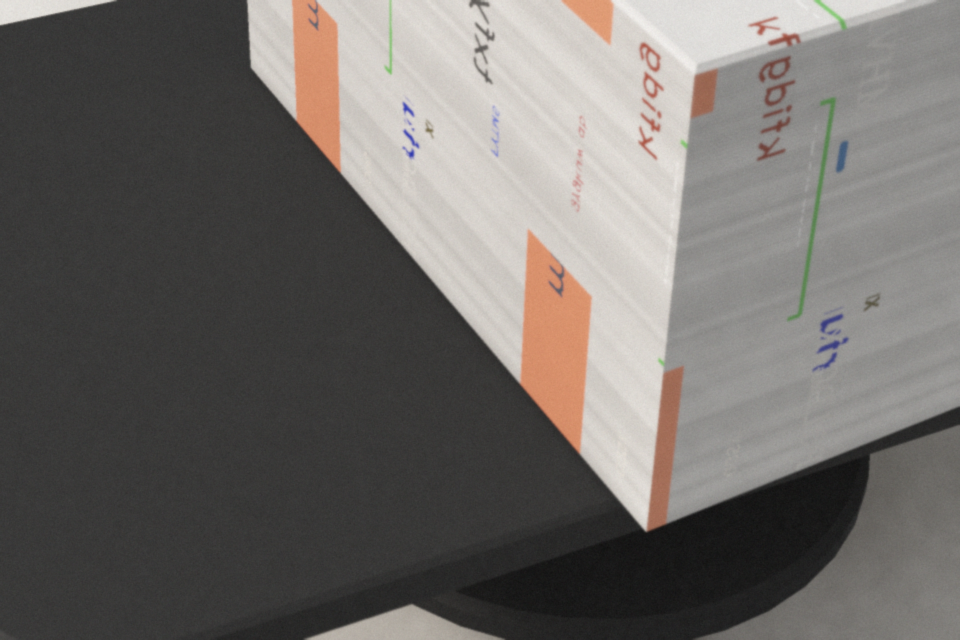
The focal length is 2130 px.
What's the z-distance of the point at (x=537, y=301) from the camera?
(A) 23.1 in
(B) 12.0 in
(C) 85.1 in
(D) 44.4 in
B
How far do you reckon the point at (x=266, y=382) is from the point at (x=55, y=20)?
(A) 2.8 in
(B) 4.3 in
B
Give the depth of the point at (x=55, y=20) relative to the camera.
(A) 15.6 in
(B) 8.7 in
A
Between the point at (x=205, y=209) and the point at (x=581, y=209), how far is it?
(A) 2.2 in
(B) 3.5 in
B
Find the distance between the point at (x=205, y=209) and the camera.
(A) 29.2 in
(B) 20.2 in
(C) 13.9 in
C
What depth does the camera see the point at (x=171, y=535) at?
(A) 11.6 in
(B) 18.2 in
A
